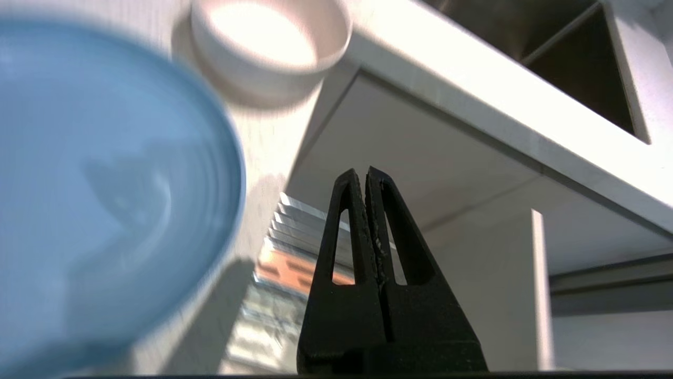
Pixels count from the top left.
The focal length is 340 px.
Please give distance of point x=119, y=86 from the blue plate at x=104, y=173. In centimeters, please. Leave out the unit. 6.0
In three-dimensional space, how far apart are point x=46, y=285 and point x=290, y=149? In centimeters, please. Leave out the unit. 17.5
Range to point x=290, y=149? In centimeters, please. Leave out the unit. 27.5
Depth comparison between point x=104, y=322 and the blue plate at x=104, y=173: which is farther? blue plate at x=104, y=173
